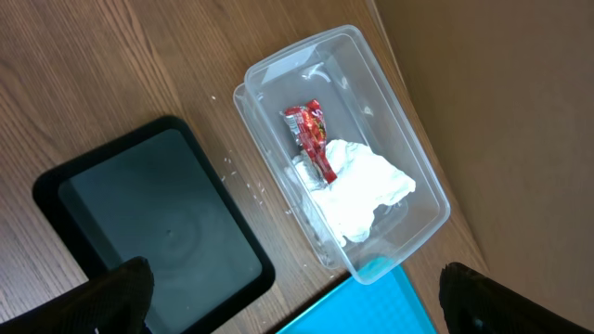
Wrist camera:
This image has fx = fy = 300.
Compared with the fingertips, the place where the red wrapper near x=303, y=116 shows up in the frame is higher.
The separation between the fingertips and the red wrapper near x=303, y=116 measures 15 inches.
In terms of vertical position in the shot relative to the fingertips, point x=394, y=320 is further down.
